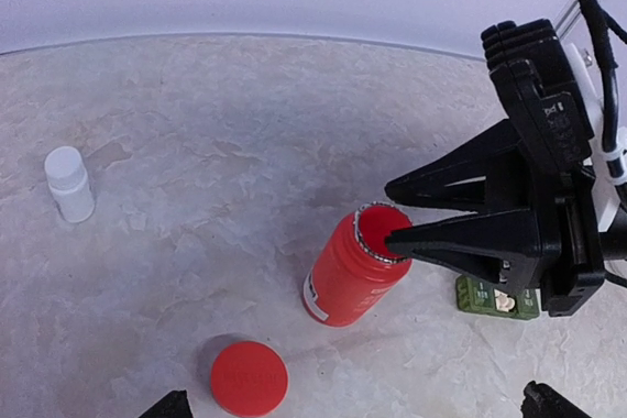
If I tell someone standing where the camera is to look left of the small white bottle at column 67, row 176 to find the red cap at column 248, row 375, is that correct advice? Answer: No.
To line the red bottle at column 355, row 271 up horizontally with the small white bottle at column 67, row 176 in the image, which way should it slide, right or left? Answer: Left.
Is the red bottle at column 355, row 271's center x pixel coordinate less than the red cap at column 248, row 375's? Answer: No.
If this image loads line by line from the bottom up, which of the red bottle at column 355, row 271 or the small white bottle at column 67, row 176 appears on screen first? Answer: The red bottle.
